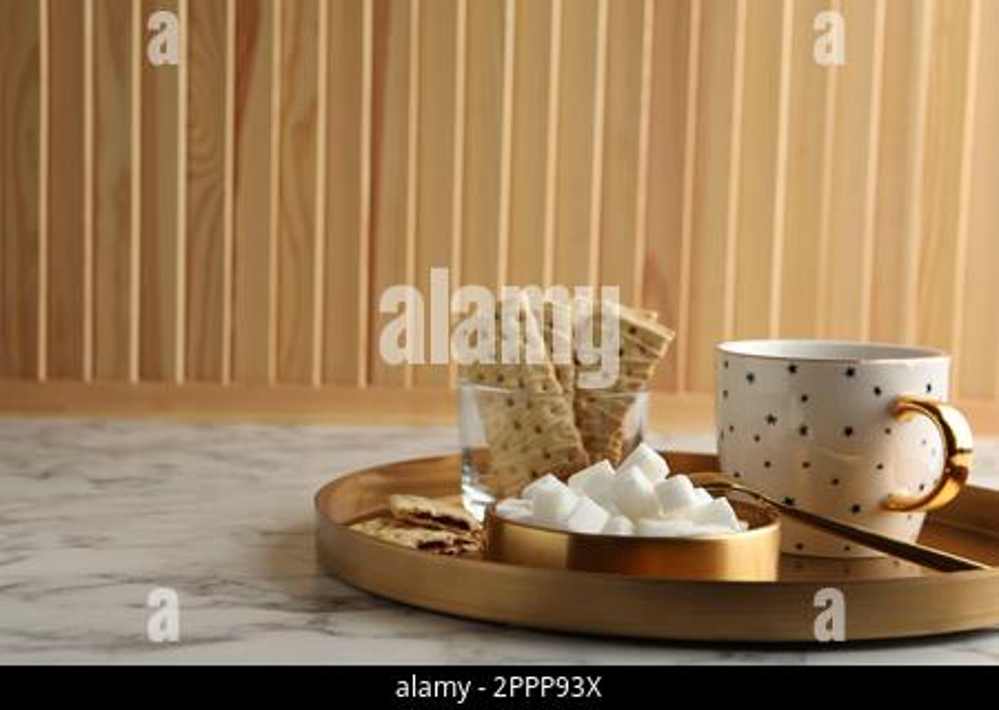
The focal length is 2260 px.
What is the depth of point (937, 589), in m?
0.783
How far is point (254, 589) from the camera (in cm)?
85.3
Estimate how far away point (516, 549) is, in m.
0.819
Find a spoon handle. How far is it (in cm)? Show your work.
Position in the image: (866, 535)
Edge pixels: (709, 484), (986, 569)
Size in the image = sqrt((986 - 709)**2 + (569 - 484)**2) = 290 px
Physical size ~ 10.7 cm
Distance = focal length * physical size / size in the image = 2260 * 10.7 / 290 = 83.4 cm
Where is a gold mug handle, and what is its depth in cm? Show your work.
Position in the image: (951, 453)
Edge pixels: (933, 509), (940, 402)
Size in the image = sqrt((940 - 933)**2 + (509 - 402)**2) = 107 px
Physical size ~ 4.1 cm
Distance = focal length * physical size / size in the image = 2260 * 4.1 / 107 = 86.6 cm
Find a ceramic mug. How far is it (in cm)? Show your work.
Position in the image: (842, 433)
Edge pixels: (718, 393), (966, 475)
Size in the image = sqrt((966 - 718)**2 + (475 - 393)**2) = 261 px
Physical size ~ 10.3 cm
Distance = focal length * physical size / size in the image = 2260 * 10.3 / 261 = 89.2 cm
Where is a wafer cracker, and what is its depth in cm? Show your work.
Position in the image: (525, 409)
Edge pixels: (511, 309), (533, 478)
Size in the image = sqrt((533 - 511)**2 + (478 - 309)**2) = 170 px
Physical size ~ 7.4 cm
Distance = focal length * physical size / size in the image = 2260 * 7.4 / 170 = 98.4 cm
